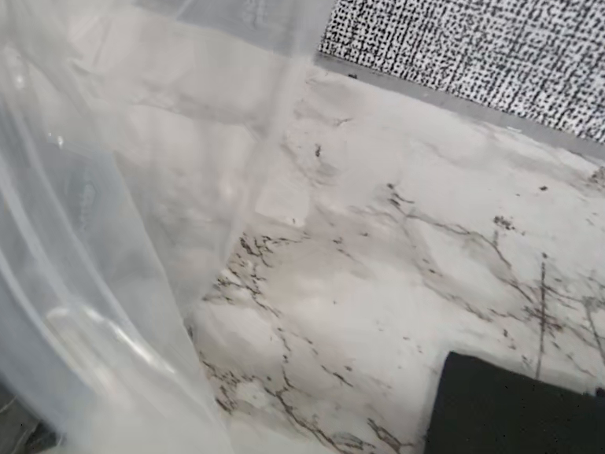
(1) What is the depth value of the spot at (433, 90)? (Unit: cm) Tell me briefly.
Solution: That's 36 cm.
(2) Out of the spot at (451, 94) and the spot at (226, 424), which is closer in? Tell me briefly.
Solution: The nearer one is the spot at (226, 424).
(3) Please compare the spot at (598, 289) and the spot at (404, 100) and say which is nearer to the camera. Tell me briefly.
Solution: Going with the spot at (598, 289).
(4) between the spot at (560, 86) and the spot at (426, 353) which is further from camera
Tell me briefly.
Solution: It would be the spot at (560, 86).
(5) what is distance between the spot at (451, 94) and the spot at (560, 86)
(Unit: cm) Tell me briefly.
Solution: Roughly 5 cm.
